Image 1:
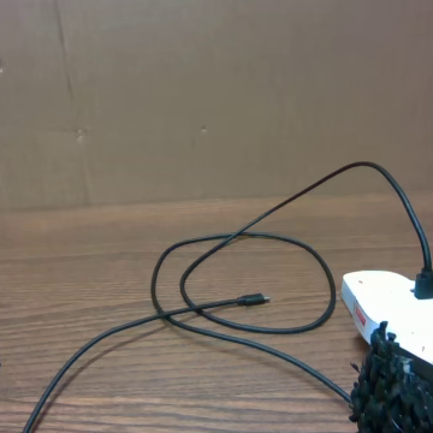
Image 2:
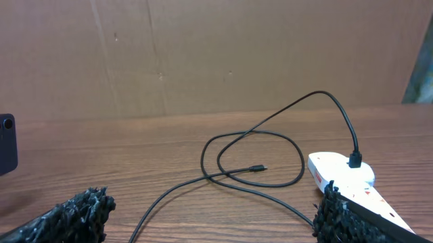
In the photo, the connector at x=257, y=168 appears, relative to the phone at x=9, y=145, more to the right.
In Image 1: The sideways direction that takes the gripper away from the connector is left.
